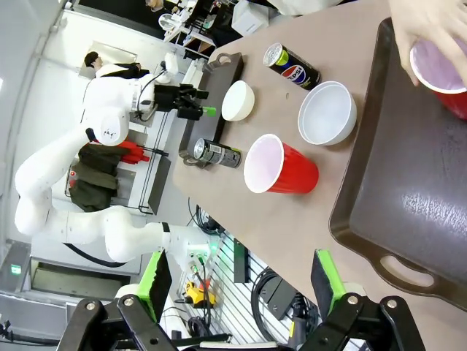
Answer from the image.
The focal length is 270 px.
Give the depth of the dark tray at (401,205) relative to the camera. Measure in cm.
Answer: I'd estimate 31.5 cm.
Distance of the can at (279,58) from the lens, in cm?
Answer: About 43.3 cm.
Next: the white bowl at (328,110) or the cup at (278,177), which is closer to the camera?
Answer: The cup is the nearer one.
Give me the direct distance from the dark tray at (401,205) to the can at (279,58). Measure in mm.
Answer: roughly 314 mm
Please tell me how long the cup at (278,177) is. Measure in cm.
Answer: Maybe 12.5 cm.
